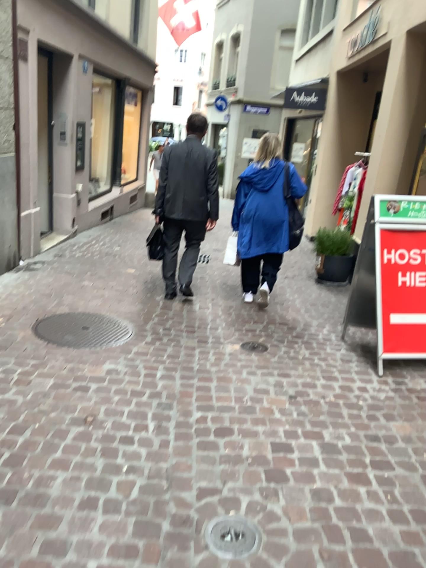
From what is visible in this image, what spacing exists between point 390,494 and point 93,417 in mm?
1394

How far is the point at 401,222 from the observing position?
3.13 meters

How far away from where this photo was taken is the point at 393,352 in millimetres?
3145

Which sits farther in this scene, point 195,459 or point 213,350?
point 213,350

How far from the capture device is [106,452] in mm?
2068

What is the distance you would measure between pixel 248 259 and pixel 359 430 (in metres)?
2.20

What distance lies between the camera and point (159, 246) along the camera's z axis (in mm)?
4238

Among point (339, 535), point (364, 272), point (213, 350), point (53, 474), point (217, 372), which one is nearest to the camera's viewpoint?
point (339, 535)

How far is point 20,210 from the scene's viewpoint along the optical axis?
4.68m

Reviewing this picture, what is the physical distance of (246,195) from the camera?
4246 mm

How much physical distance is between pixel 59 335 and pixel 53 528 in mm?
1775

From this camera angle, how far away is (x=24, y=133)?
15.4 ft

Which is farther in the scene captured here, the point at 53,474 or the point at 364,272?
the point at 364,272

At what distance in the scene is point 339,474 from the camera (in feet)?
6.68

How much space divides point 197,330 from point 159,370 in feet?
2.58

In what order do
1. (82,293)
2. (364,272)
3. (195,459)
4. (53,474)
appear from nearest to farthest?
1. (53,474)
2. (195,459)
3. (364,272)
4. (82,293)

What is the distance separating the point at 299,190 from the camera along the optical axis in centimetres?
421

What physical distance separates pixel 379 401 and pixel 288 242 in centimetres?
189

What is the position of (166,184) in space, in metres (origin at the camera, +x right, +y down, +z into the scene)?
(-0.40, -0.82, 4.09)

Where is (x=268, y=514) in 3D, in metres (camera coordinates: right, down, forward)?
(0.22, 0.91, 1.79)

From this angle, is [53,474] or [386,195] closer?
[53,474]

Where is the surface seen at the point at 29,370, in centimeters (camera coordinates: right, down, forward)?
(-106, 54, 272)

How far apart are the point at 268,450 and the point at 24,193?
3.75 meters
